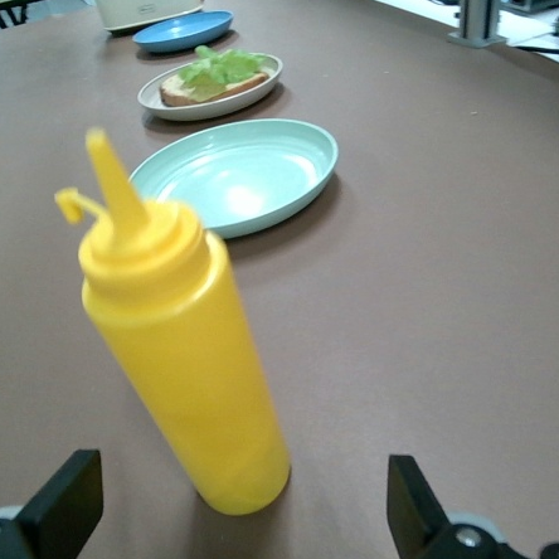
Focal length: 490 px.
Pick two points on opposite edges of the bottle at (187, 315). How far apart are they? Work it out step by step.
Actual size: about 4.4 cm
Edge pixels: (105, 341), (240, 300)
Apparent size = sqrt((240 - 105)^2 + (341 - 300)^2) = 141 px
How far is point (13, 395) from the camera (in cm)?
31.4
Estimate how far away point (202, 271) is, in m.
0.142
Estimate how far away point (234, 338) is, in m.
0.160
